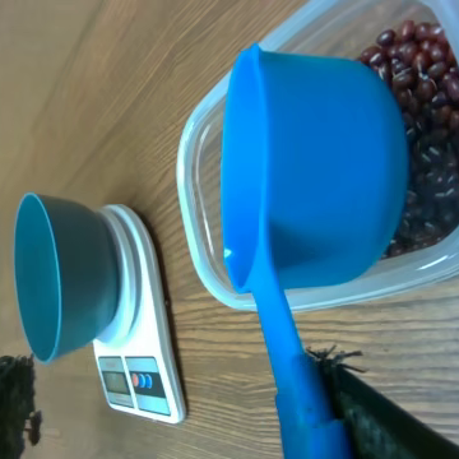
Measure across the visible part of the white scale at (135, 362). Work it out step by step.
Actual span ≈ 21.8 cm
Opposite edges: (107, 206), (147, 417)
Span in the image = √((147 - 107)² + (417 - 206)²) = 215 px
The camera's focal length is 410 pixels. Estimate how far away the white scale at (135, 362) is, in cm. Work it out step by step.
Depth = focal length × actual span / span in the image = 410 × 21.8 / 215 = 41.6 cm
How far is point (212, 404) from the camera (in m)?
0.346
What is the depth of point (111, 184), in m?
0.490
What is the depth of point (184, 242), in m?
0.371
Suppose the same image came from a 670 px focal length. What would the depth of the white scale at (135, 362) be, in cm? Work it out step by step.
Depth = focal length × actual span / span in the image = 670 × 21.8 / 215 = 67.9 cm
